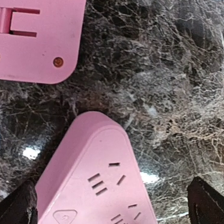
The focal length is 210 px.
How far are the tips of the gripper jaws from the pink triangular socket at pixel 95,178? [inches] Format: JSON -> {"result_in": 0.8}
